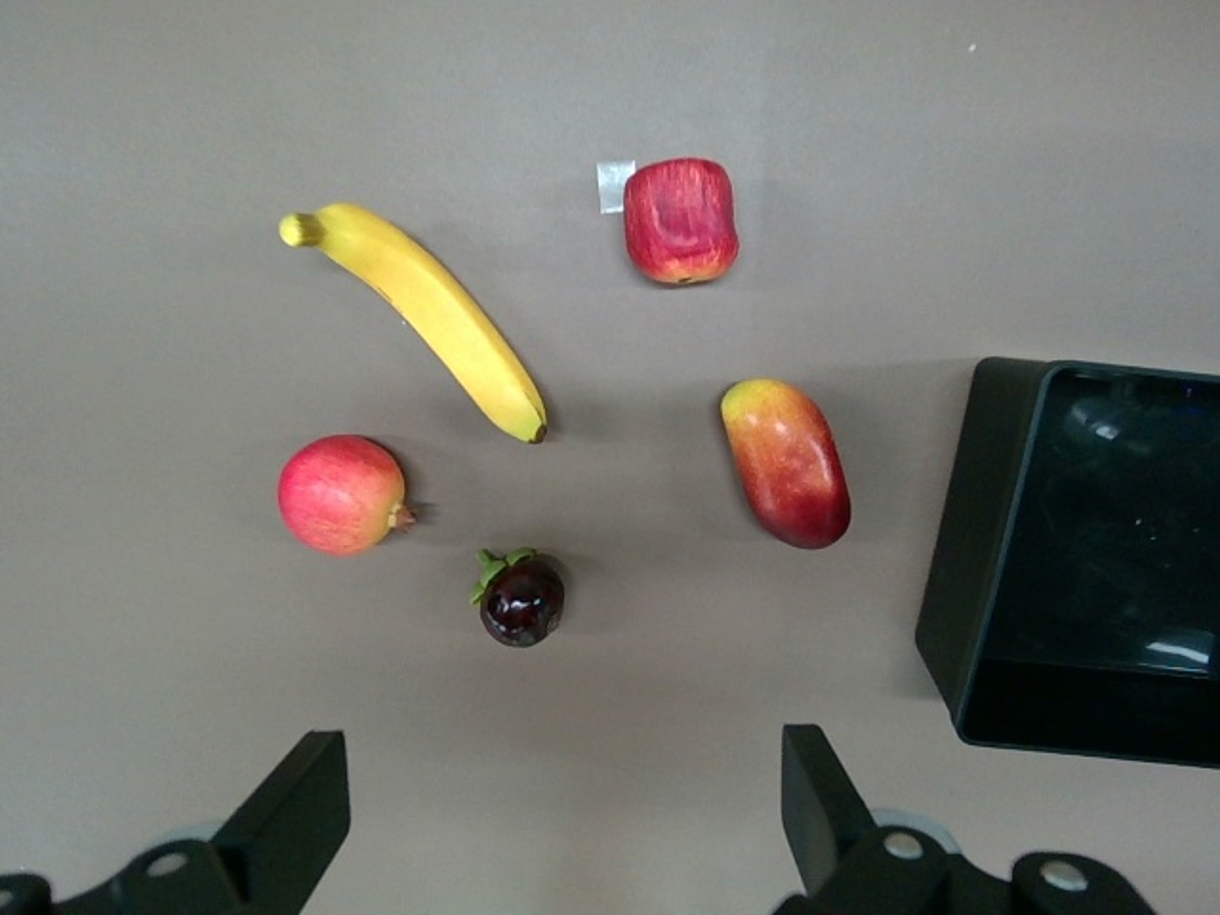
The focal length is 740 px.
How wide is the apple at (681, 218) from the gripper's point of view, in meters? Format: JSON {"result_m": 0.061}
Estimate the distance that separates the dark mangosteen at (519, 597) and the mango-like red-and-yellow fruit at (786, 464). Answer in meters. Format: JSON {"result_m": 0.196}
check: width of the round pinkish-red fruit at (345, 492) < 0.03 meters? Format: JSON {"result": false}
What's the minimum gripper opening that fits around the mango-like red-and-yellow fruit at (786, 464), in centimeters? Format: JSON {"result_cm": 6.4}
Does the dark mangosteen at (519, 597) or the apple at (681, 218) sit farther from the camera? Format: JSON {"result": "dark mangosteen"}
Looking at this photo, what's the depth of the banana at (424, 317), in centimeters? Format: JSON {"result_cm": 46.1}
